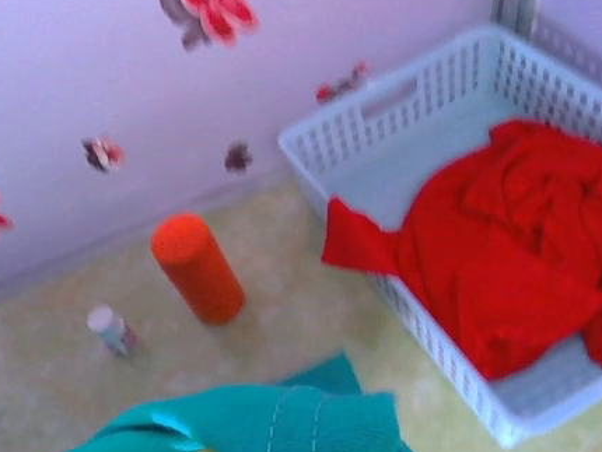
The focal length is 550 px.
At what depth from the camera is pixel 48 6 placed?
1.426 feet

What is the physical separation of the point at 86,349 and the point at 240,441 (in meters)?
0.499

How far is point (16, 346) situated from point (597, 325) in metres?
0.538

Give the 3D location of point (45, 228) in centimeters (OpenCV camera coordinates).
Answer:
(-28.5, 0.3, 58.6)

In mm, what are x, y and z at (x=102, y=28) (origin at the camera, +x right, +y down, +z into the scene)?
(-171, -170, 463)

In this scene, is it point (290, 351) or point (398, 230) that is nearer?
point (290, 351)

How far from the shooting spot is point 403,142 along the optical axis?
23.54 inches

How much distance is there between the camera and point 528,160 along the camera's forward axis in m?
0.495

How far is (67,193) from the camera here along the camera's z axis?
56.6 cm

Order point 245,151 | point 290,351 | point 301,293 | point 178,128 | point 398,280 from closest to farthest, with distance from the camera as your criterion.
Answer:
point 398,280 < point 290,351 < point 301,293 < point 178,128 < point 245,151

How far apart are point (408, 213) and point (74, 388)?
0.361 m

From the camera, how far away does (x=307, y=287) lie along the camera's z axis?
52.1cm

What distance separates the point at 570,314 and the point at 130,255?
0.425 metres

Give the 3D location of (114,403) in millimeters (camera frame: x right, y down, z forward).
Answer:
(-172, 164, 482)

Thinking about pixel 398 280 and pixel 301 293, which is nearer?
pixel 398 280

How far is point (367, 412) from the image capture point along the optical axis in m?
0.083

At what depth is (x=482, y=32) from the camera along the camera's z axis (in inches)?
22.12

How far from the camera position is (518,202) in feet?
1.584

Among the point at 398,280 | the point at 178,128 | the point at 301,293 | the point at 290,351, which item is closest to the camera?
the point at 398,280

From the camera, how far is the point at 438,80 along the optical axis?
581mm

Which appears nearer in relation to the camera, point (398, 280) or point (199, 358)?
point (398, 280)

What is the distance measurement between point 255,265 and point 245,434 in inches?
18.48
